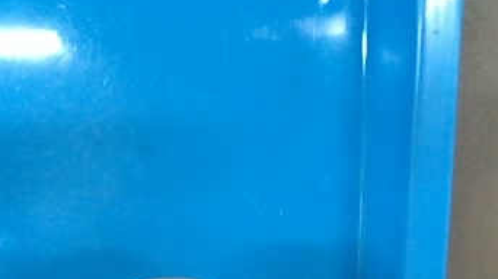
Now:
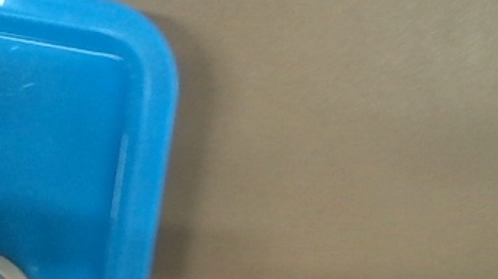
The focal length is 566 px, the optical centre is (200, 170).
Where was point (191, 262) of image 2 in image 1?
[471, 225]
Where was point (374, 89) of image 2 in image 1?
out of view
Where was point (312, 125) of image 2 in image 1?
out of view
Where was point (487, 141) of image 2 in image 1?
out of view
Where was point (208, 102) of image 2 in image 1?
out of view
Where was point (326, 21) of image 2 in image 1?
out of view
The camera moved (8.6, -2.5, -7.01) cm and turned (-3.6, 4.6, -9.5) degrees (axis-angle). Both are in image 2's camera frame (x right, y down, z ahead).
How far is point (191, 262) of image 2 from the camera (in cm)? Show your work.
In image 1: (471, 225)
Lens distortion: small
Corrected for the turn = (471, 225) rotated by (3.6, -4.6, 9.5) degrees = (407, 227)
Disparity in x = 407 - 191 = 216 px
Pixels from centre = 407 - 200 = 207 px
Depth = (focal length * move right - pixels from centre * move ahead) / disparity = (566 * 8.6 - 207 * (-7.01)) / 216 = (4867.6 - (-1451.07)) / 216 = 6318.67 / 216 = 29.3 cm
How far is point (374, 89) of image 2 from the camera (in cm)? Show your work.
In image 1: out of view, so can't triangulate
Depth ~ 26.6 cm
